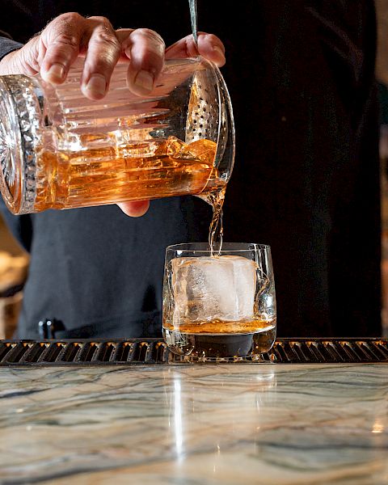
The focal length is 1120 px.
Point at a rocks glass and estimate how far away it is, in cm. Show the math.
Location: (219, 301)
Opposite edges: (206, 243), (229, 359)
Span in pixels = sqrt((229 - 206)^2 + (359 - 243)^2) = 118 px
True span: about 9.1 cm
Distance from the camera = focal length * true span / span in pixels = 1120 * 9.1 / 118 = 86.4 cm
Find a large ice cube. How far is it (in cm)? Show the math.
Location: (213, 288)
Opposite edges: (172, 288), (255, 288)
Span in pixels = 255 - 172 = 83 px
True span: about 6.4 cm
Distance from the camera = focal length * true span / span in pixels = 1120 * 6.4 / 83 = 86.4 cm
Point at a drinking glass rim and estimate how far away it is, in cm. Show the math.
Location: (224, 247)
Opposite edges: (166, 247), (270, 246)
Span in pixels = sqrt((270 - 166)^2 + (247 - 246)^2) = 104 px
True span: about 8.6 cm
Distance from the camera = focal length * true span / span in pixels = 1120 * 8.6 / 104 = 92.6 cm
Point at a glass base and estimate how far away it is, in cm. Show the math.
Location: (219, 345)
Opposite edges: (167, 346), (272, 344)
Span in pixels = sqrt((272 - 167)^2 + (346 - 344)^2) = 105 px
True span: about 8.1 cm
Distance from the camera = focal length * true span / span in pixels = 1120 * 8.1 / 105 = 86.4 cm
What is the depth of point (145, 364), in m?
0.864
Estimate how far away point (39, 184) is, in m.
0.814
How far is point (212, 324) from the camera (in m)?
0.859
